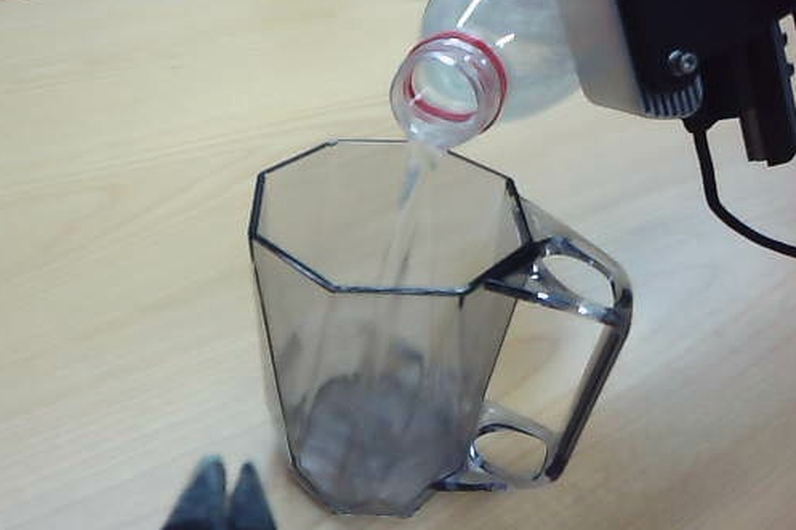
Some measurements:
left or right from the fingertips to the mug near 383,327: right
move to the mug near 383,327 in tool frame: right by 3.0 cm, then down by 4.0 cm, then forward by 8.2 cm
